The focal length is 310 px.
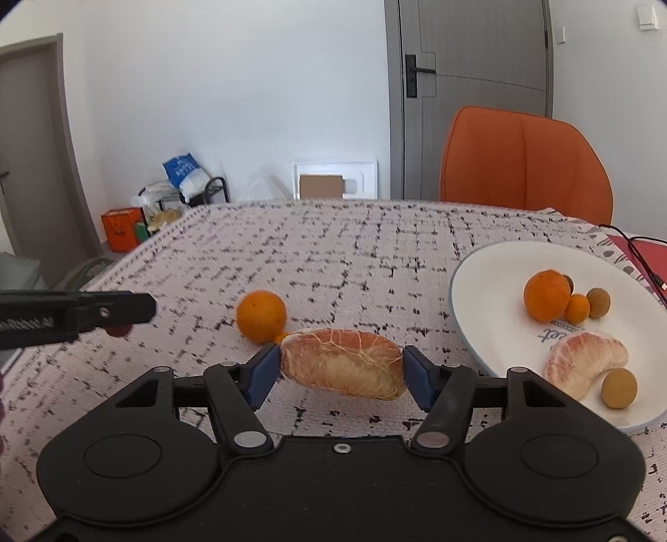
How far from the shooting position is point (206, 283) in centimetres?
29.3

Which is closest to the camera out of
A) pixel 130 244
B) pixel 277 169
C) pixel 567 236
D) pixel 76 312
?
pixel 76 312

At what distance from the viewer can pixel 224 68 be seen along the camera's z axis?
141.9cm

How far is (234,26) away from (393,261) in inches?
71.70

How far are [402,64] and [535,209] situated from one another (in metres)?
1.096

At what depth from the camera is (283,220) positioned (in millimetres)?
421

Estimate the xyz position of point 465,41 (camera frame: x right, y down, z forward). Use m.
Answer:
(0.611, -1.158, 1.135)

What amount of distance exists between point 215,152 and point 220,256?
1683 mm

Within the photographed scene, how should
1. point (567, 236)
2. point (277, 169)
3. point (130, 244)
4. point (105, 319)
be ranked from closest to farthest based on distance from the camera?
point (105, 319) < point (567, 236) < point (277, 169) < point (130, 244)

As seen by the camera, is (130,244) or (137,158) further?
(130,244)

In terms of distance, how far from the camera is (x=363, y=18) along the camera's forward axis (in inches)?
46.26

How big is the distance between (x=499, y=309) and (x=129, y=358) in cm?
30.4

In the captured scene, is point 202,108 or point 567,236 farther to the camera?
point 202,108

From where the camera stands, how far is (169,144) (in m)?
1.714

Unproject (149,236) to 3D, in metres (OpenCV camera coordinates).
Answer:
(-1.363, -0.272, 1.880)

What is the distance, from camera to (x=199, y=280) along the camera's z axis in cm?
29.9

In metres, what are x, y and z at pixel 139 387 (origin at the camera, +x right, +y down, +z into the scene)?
(-0.058, 0.032, 0.071)

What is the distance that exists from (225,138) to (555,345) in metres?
1.919

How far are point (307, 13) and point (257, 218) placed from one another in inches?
58.75

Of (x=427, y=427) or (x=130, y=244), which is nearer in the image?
(x=427, y=427)

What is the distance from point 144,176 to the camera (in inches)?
73.11

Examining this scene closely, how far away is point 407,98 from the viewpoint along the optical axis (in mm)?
1364

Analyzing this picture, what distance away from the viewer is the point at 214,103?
154.5cm
